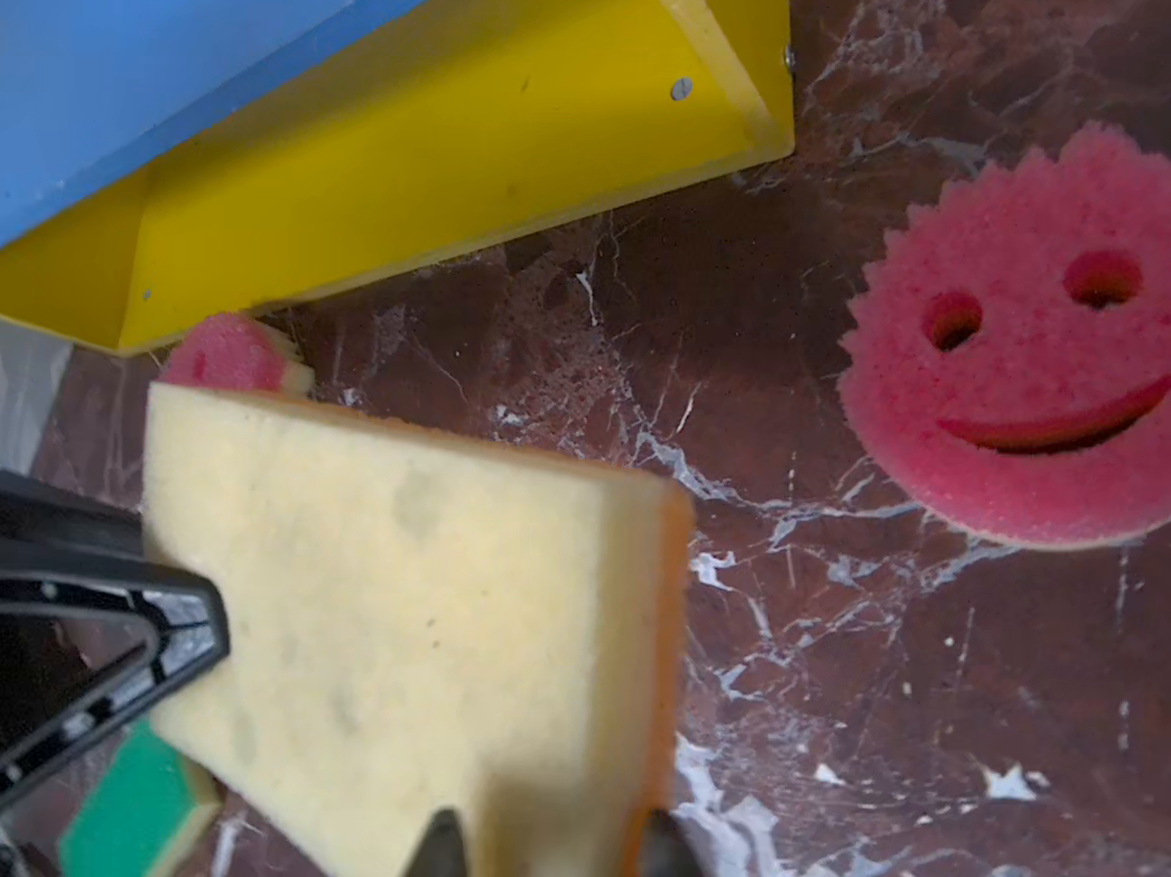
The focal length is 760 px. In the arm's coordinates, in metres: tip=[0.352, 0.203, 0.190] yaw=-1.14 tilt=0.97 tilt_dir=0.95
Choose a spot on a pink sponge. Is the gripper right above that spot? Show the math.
Pink sponge: at (1075, 328)
Spot straight below the gripper: (534, 843)
Gap right in the image ≈ 0.071 m
Gap up in the image ≈ 0.099 m
Image right, in the arm's axes = (cos(yaw), sin(yaw)) = (cos(-1.14), sin(-1.14)) = (0.418, -0.909)
Image up, in the arm's axes = (-sin(yaw), cos(yaw)) = (0.909, 0.418)
Move = gap right × image right + gap up × image up = 0.071 × (0.418, -0.909) + 0.099 × (0.909, 0.418) = (0.120, -0.023) m
Target = tip + move = (0.352, 0.203) + (0.120, -0.023) = (0.472, 0.180) m
Length of the move = √(0.120² + (-0.023)²) = 0.122 m
Lined up (within 0.02 m)? 0.122 ≥ 0.02, so no
